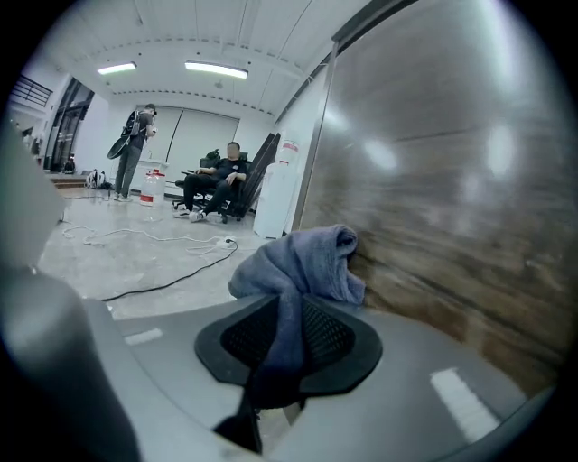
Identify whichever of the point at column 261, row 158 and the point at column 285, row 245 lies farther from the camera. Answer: The point at column 261, row 158.
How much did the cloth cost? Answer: Can't tell from the photo.
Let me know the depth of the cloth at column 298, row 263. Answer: 10.8 centimeters.
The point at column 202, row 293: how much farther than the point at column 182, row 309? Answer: 10.7 centimeters.
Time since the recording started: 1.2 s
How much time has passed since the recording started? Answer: 1.2 seconds have passed since the recording started.
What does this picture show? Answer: A gripper holds a bluish-grey cloth beside a brown, glossy panel, while one person stands and another sits in the background of a bright room with cables on the floor.
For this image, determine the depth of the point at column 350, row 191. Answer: 8.8 centimeters.
